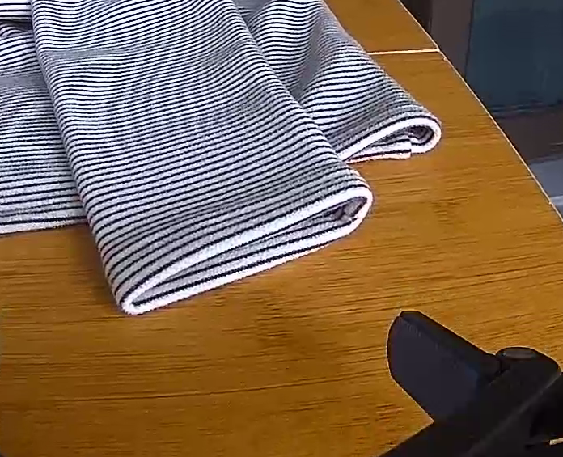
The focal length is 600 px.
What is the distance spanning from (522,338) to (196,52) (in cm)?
20.7

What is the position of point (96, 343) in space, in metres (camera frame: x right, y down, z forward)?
(-0.055, 0.036, 0.177)

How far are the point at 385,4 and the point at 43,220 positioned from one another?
0.896ft

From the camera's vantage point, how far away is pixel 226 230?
18.7cm

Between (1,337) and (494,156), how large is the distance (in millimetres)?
204

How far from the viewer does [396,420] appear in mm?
157

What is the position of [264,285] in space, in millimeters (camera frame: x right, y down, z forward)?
(-5, 19, 196)

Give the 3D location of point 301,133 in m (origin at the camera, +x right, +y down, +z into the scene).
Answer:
(0.008, -0.035, 0.225)

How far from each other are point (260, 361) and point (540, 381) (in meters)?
0.10

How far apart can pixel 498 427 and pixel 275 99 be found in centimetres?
19.1

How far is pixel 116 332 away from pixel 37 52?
0.608ft

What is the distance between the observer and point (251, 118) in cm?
23.9

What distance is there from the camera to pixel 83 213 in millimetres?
214

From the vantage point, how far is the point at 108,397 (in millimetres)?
162

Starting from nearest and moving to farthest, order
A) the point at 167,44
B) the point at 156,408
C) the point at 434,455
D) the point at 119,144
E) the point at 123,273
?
the point at 434,455, the point at 156,408, the point at 123,273, the point at 119,144, the point at 167,44

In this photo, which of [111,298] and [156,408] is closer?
[156,408]

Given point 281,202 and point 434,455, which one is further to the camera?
point 281,202

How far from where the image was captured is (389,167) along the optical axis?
243 millimetres

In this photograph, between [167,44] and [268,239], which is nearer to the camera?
[268,239]

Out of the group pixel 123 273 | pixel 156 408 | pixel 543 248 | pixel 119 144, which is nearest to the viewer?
pixel 156 408

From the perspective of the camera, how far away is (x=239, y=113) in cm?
24.6

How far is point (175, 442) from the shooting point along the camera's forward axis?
15.2 centimetres

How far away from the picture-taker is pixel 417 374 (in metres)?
0.12
